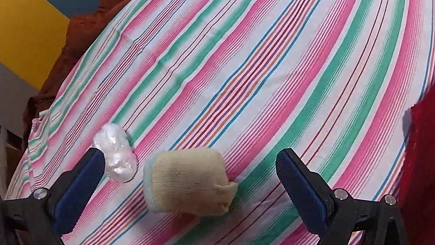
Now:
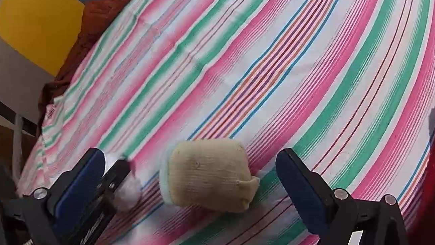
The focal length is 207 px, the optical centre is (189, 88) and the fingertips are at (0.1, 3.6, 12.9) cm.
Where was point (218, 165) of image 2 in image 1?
[198, 173]
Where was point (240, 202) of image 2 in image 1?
[219, 206]
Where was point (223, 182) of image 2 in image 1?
[203, 188]
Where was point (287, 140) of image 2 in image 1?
[263, 148]
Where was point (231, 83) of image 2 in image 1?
[209, 96]
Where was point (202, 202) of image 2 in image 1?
[184, 208]
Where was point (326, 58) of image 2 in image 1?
[298, 70]
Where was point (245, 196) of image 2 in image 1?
[224, 201]
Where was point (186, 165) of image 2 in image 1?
[168, 172]
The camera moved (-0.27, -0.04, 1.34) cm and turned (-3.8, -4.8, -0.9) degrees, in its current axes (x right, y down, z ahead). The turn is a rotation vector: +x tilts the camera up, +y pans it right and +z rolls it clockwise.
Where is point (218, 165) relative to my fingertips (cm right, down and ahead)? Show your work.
Same point in image 1: (198, 173)
Lens distortion: small
With the camera's turn undone = (198, 173) rotated by (3.8, 4.8, 0.9) degrees = (214, 158)
Parallax in y = 158 - 165 = -7 px, too small to triangulate
Depth ~ 12.8 cm
Right of the camera ~ 1.9 cm
Down from the camera ~ 5.0 cm
Offset = (right, down, depth) - fingertips = (1.9, 5.0, 12.8) - (0.1, 3.6, 12.9) = (1.8, 1.4, -0.1) cm
Between the fingers? maybe
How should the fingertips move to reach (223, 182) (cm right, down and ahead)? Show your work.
Same point in image 1: (203, 188)
Lens distortion: too large to triangulate
Depth ~ 12.3 cm
Right of the camera ~ 2.2 cm
Down from the camera ~ 6.1 cm
Offset = (right, down, depth) - fingertips = (2.2, 6.1, 12.3) - (0.1, 3.6, 12.9) = (2.1, 2.5, -0.6) cm
Between the fingers? no
